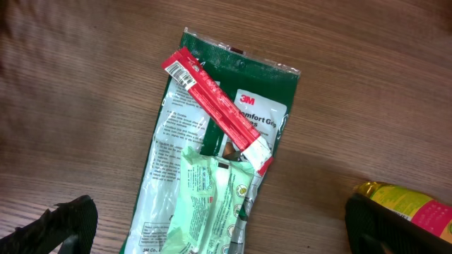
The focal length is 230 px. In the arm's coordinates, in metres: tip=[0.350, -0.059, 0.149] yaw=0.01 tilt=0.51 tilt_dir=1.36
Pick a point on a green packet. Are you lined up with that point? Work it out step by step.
Green packet: at (215, 177)
Where the gripper would land: (209, 168)
Error right in the image ~ 0.006 m
Error up in the image ~ -0.009 m
Image right, in the arm's axes = (cos(yaw), sin(yaw)) = (cos(0.01), sin(0.01)) = (1.000, 0.010)
Image up, in the arm's axes = (-sin(yaw), cos(yaw)) = (-0.010, 1.000)
Move = error right * image right + error up * image up = 0.006 * (1.000, 0.010) + (-0.009) * (-0.010, 1.000) = (0.006, -0.009) m
Target = tip + move = (0.350, -0.059) + (0.006, -0.009) = (0.356, -0.068) m
Length of the move = sqrt(0.006**2 + (-0.009)**2) = 0.011 m
Lined up (within 0.02 m)? 0.011 < 0.02, so yes
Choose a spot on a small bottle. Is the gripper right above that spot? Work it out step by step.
Small bottle: at (429, 214)
Where the gripper would land: (209, 168)
Error right in the image ~ 0.197 m
Error up in the image ~ -0.038 m
Image right, in the arm's axes = (cos(yaw), sin(yaw)) = (cos(0.01), sin(0.01)) = (1.000, 0.010)
Image up, in the arm's axes = (-sin(yaw), cos(yaw)) = (-0.010, 1.000)
Move = error right * image right + error up * image up = 0.197 * (1.000, 0.010) + (-0.038) * (-0.010, 1.000) = (0.197, -0.036) m
Target = tip + move = (0.350, -0.059) + (0.197, -0.036) = (0.547, -0.095) m
Length of the move = sqrt(0.197**2 + (-0.036)**2) = 0.200 m
Lined up (within 0.02 m)? 0.200 >= 0.02, so no
